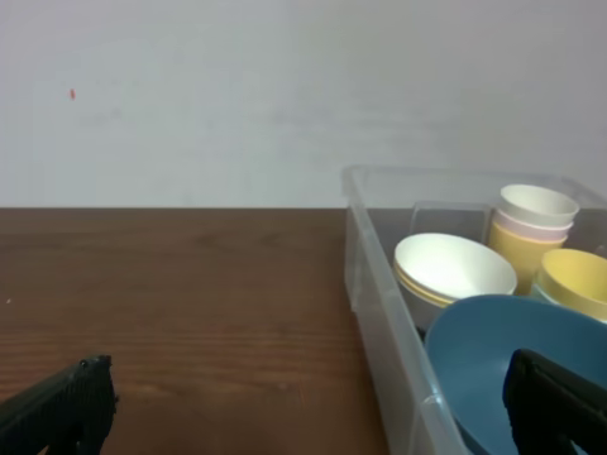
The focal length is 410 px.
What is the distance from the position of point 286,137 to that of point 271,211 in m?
0.12

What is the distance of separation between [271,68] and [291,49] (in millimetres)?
36

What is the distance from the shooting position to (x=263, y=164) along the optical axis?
605 mm

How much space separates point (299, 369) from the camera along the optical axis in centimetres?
37.2

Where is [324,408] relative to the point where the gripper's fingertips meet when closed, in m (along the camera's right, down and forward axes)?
(0.019, 0.116, 0.242)

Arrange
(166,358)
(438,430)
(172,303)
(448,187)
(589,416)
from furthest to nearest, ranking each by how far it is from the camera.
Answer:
(448,187) → (172,303) → (166,358) → (438,430) → (589,416)

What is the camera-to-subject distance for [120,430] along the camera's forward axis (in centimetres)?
30.6

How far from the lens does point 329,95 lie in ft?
1.88

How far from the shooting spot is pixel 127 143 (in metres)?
0.57

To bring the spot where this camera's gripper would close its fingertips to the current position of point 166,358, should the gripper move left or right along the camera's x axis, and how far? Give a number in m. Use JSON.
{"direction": "left", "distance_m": 0.123}

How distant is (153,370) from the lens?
0.36m

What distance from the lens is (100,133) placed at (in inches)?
21.88

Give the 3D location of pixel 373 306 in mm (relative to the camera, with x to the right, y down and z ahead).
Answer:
(53, 60, 310)

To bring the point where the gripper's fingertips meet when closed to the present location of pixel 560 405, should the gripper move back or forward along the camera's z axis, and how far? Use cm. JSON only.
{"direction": "back", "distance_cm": 2.0}

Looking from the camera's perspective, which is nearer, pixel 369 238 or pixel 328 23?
pixel 369 238

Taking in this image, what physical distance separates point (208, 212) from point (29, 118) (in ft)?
0.87

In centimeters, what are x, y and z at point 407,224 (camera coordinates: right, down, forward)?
(12.2, -0.4, 48.4)

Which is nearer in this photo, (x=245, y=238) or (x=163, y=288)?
(x=163, y=288)

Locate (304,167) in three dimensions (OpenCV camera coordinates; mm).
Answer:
(1, -90, 615)

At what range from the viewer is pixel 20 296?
0.43 meters

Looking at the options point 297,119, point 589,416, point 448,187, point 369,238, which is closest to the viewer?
point 589,416

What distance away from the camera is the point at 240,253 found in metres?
0.53

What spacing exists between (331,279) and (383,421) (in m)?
0.20

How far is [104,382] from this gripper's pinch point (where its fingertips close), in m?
0.04

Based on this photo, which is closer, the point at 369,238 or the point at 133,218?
the point at 369,238

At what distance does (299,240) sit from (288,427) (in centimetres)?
28.7

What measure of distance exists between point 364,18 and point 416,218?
0.898 feet
